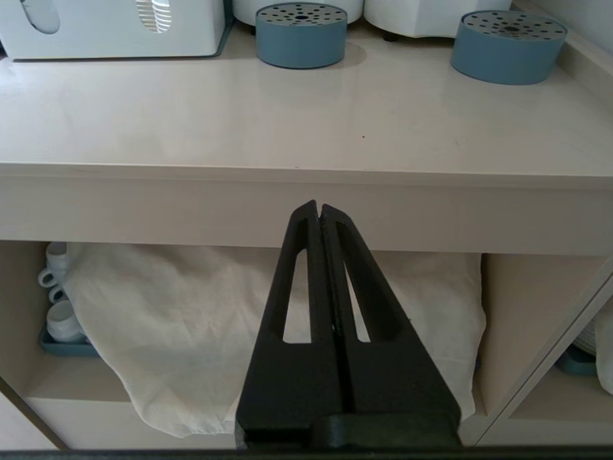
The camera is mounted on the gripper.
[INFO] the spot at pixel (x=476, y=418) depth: 0.702 metres.
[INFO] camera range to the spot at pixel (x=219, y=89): 0.472 metres.
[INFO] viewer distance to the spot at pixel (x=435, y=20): 0.558 metres.
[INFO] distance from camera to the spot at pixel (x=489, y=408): 0.688 metres.
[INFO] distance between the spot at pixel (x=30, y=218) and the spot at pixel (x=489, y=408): 0.709 metres.
